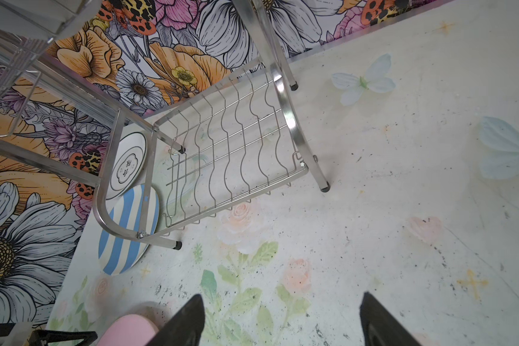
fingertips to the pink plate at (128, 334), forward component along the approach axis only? Roughly 14.6 centimeters.
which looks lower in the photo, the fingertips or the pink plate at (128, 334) The pink plate at (128, 334).
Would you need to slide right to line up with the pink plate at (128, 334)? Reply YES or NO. NO.
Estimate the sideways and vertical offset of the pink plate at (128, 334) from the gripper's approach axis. Left 27.5 centimeters, then down 29.0 centimeters.
